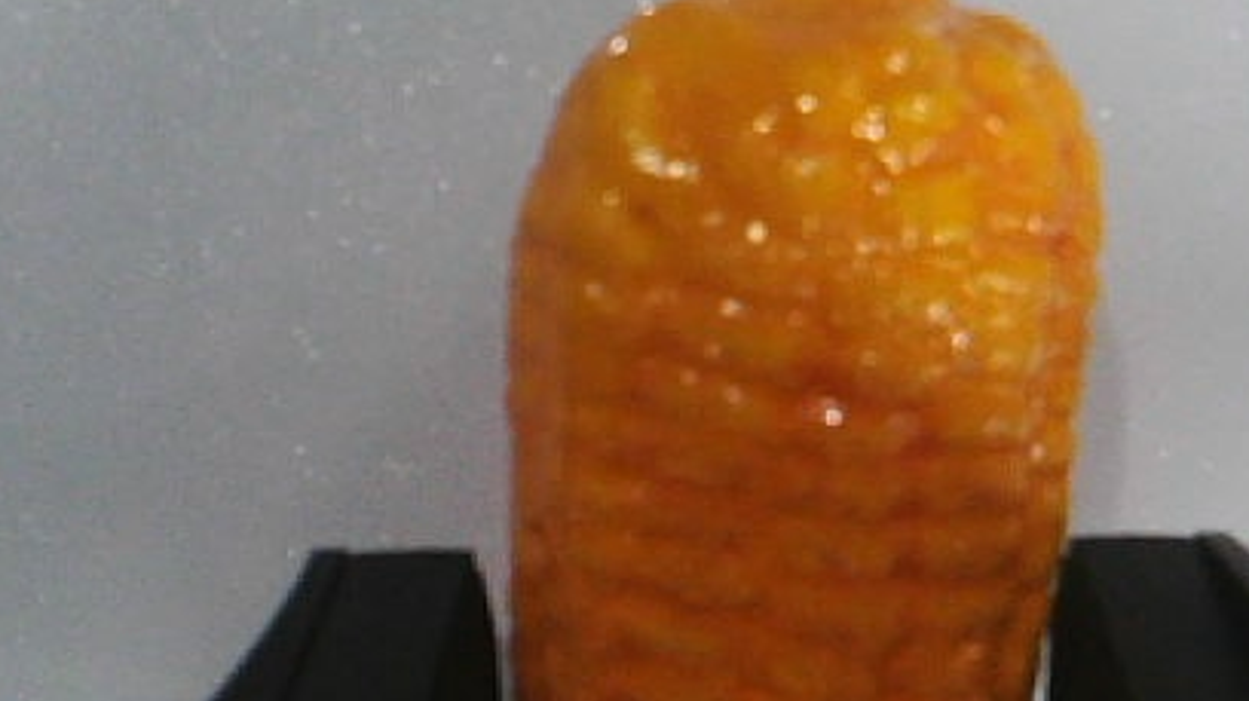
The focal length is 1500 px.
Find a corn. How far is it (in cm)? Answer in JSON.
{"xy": [809, 231], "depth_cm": 9.2}
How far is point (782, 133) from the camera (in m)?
0.092
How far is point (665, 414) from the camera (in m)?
0.095
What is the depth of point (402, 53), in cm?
13.9
